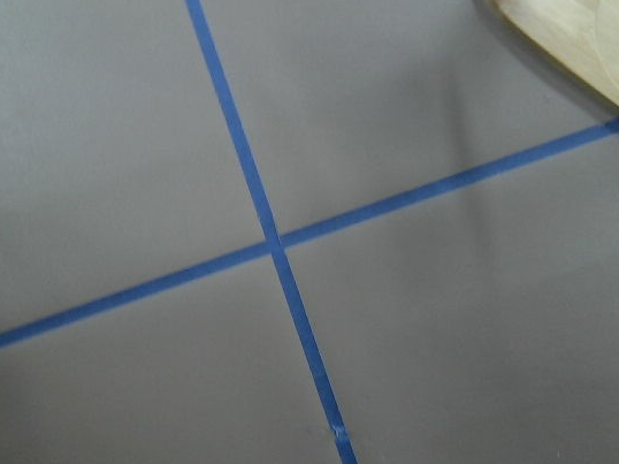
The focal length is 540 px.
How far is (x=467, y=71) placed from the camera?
371 mm

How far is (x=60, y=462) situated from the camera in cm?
36.1

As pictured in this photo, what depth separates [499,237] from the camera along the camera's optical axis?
0.364 metres

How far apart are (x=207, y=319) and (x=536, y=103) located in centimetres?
26.8

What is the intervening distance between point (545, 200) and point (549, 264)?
4.3 cm

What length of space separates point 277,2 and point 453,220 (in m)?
0.193

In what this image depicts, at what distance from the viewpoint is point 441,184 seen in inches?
14.46

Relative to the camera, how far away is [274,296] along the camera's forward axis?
0.365 meters

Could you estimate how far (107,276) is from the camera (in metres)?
0.368

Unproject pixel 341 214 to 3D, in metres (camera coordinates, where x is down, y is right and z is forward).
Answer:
(-0.012, 0.022, 0.367)

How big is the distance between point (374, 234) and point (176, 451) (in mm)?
201

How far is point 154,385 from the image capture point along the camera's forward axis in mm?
363

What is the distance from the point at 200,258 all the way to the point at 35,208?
4.81 inches

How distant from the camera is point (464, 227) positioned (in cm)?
36.5

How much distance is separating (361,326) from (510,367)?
103 millimetres

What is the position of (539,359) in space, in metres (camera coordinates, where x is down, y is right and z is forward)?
(0.086, 0.154, 0.359)

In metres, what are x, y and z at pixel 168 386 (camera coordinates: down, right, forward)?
(0.106, -0.097, 0.363)

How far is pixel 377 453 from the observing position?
1.172 ft
